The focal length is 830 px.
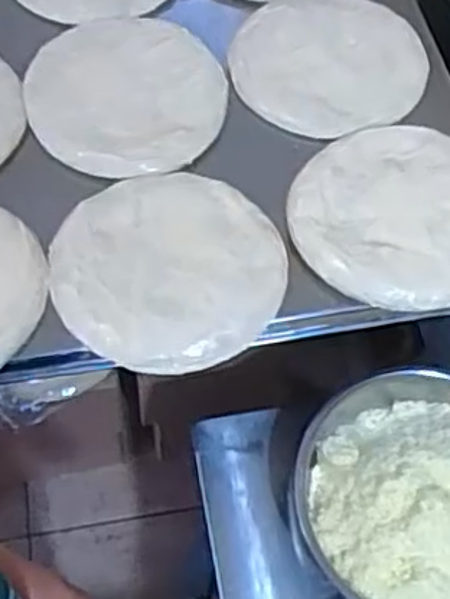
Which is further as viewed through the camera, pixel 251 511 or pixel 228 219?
pixel 251 511

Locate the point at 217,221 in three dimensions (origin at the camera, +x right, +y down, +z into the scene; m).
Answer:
(-0.007, -0.076, 0.789)

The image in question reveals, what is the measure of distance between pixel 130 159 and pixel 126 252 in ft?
0.389

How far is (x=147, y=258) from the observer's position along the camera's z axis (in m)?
0.764

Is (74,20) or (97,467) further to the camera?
(97,467)

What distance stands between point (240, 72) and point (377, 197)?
216 mm

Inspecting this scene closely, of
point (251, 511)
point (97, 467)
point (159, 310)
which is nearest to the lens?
point (159, 310)

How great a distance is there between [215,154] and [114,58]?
0.588 feet

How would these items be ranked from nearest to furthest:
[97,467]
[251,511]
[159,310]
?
1. [159,310]
2. [251,511]
3. [97,467]

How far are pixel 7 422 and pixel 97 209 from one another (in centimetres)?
47.4

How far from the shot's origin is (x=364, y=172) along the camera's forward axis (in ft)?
2.680

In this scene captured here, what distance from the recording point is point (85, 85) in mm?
887

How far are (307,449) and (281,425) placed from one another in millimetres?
56

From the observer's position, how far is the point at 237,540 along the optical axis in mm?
896

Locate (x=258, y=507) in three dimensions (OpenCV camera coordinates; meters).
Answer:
(0.037, 0.225, 0.907)

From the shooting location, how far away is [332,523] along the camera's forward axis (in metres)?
0.843

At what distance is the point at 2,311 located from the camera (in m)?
0.729

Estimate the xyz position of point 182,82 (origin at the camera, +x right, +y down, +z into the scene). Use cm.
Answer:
(-4.6, -23.5, 88.9)

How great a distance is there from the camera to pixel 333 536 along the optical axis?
83.9cm

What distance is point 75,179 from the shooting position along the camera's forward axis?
0.833m

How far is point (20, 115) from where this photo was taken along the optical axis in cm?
86.9

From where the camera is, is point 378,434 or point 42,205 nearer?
point 42,205

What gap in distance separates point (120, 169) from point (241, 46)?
21.7 cm
